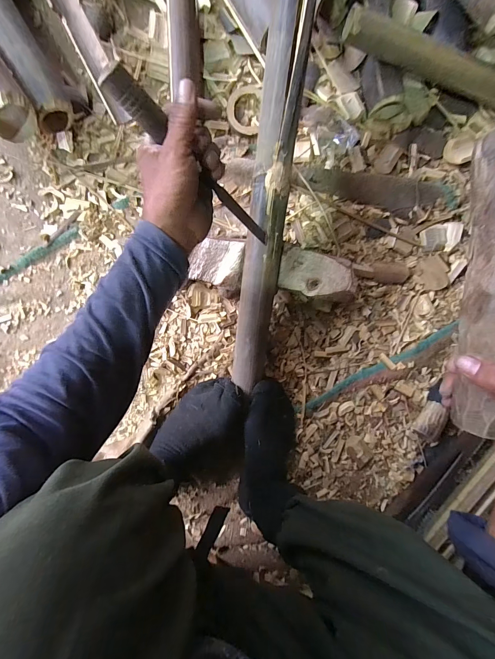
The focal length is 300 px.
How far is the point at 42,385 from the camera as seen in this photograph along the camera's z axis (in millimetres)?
263

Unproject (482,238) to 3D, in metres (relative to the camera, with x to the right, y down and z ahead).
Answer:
(0.192, -0.075, 0.248)

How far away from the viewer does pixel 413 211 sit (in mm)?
539

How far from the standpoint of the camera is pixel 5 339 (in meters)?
0.499

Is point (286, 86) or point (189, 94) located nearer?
point (189, 94)

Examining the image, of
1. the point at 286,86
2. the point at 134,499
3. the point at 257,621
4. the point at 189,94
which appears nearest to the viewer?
the point at 134,499

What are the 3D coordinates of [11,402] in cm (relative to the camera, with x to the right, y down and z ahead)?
(-19.6, 6.1, 25.3)

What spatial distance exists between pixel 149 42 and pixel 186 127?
35.5 cm

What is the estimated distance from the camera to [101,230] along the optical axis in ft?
1.626

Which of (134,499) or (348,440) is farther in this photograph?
(348,440)

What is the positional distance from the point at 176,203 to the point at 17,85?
1.049ft

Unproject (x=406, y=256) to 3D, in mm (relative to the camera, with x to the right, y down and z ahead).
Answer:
(290, -133, 554)

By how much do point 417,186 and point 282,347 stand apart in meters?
0.365

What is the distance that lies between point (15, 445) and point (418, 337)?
59.4 centimetres

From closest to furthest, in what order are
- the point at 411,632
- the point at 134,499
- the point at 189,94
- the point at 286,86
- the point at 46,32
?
the point at 134,499 < the point at 411,632 < the point at 189,94 < the point at 286,86 < the point at 46,32

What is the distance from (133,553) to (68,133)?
576mm

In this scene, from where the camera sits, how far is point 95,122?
1.608 feet

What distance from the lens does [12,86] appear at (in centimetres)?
38.0

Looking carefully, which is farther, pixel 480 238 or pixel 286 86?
pixel 286 86

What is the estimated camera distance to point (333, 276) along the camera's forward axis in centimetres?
49.4

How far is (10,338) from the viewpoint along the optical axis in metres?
0.500

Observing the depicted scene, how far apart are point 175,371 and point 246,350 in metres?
0.139

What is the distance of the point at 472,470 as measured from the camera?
1.920 feet
